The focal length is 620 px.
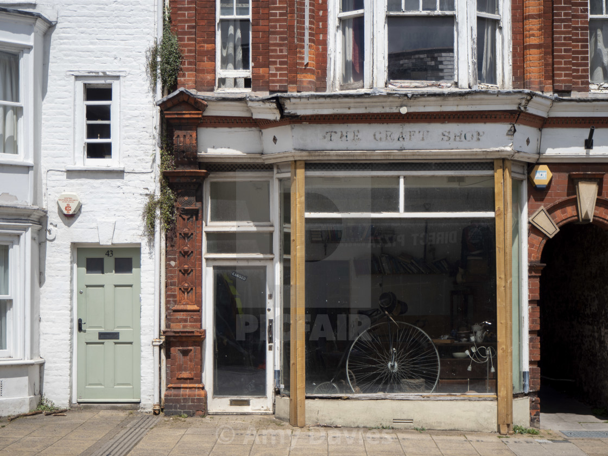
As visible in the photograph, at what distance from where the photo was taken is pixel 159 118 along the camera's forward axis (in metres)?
8.79

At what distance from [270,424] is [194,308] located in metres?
1.87

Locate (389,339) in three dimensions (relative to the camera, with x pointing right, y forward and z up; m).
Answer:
(1.15, 8.31, -1.51)

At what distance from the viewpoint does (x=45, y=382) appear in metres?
8.69

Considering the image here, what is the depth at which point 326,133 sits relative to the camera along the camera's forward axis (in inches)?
322

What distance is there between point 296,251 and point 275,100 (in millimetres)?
2010

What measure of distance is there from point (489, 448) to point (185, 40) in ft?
22.0

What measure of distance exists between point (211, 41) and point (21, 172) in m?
3.24

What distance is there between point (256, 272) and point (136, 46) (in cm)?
365

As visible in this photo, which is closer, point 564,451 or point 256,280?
point 564,451

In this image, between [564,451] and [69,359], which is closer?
[564,451]

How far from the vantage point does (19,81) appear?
869cm

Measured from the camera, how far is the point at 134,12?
28.9ft

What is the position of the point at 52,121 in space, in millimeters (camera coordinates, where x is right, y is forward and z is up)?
(-3597, 8805, 1517)

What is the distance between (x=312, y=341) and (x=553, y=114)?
4476 mm

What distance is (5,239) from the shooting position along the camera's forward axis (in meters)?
8.46

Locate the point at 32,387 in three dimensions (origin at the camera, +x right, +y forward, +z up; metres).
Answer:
(-3.76, 8.53, -2.21)

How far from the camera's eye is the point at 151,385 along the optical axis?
8656mm

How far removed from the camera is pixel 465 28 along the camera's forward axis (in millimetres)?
8188

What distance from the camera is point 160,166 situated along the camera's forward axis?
875cm
